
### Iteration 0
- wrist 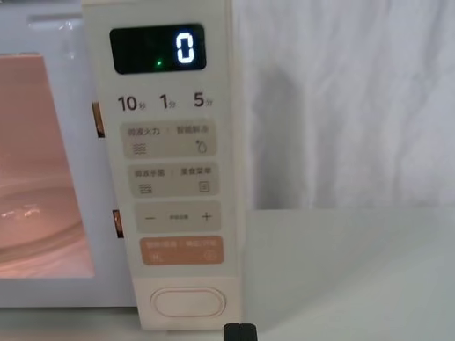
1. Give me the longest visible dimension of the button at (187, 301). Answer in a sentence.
That's around 58 mm.

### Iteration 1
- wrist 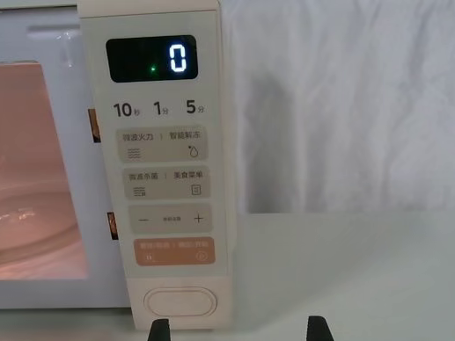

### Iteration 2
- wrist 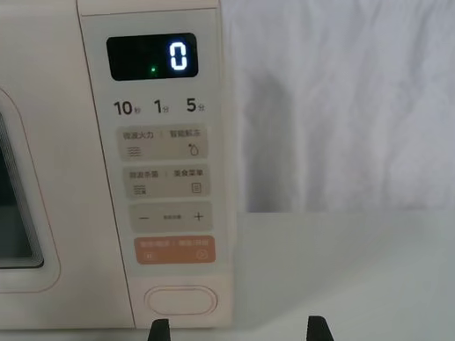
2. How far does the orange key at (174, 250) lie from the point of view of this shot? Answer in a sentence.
That's 254 mm.
